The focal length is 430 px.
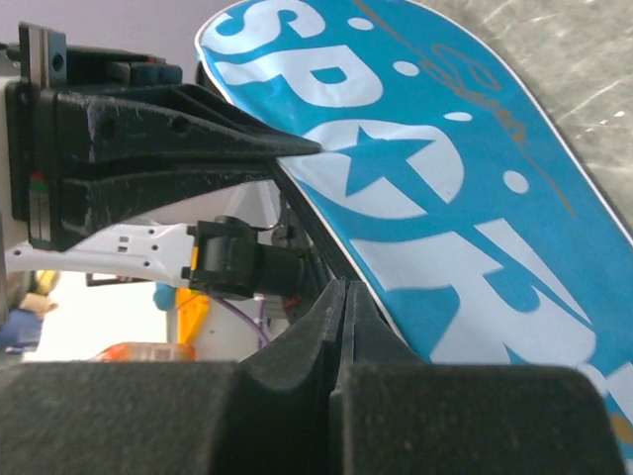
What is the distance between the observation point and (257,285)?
1.702 ft

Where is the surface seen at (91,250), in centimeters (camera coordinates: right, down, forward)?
(-22.0, 1.3, 44.9)

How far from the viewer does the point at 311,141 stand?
0.228 meters

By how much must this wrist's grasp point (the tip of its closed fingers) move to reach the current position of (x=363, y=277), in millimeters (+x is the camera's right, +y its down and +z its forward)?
(7, -2, 19)

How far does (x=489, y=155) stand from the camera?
0.814ft

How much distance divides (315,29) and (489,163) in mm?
150

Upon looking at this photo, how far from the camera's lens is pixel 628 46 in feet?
0.888

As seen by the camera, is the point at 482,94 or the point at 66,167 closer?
the point at 66,167

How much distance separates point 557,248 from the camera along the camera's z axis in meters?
0.220

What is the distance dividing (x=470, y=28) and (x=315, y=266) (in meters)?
0.318

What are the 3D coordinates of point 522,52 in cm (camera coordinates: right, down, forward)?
(17.5, -15.7, 34.5)

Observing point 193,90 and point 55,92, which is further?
point 193,90

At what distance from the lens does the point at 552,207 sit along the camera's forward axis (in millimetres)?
239

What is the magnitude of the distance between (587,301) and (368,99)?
0.548ft

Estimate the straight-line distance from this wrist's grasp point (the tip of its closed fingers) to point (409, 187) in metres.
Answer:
0.089

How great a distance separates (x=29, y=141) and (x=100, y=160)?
0.073ft

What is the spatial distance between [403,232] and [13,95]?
0.498 ft

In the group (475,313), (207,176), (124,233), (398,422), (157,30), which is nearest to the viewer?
(398,422)

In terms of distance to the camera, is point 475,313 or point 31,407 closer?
point 31,407

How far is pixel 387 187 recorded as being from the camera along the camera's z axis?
214 millimetres

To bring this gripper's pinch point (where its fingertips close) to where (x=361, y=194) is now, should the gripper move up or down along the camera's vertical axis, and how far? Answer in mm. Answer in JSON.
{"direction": "up", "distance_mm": 39}

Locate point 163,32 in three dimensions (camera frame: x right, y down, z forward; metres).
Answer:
(-0.204, -0.277, 0.601)

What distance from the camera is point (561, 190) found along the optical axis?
0.252 metres

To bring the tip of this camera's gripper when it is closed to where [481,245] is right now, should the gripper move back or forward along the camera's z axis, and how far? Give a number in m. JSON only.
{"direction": "forward", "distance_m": 0.054}

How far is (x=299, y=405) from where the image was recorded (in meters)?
0.048

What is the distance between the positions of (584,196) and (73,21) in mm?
621

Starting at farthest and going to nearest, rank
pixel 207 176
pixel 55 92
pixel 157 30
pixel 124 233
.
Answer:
pixel 157 30 > pixel 124 233 > pixel 207 176 > pixel 55 92
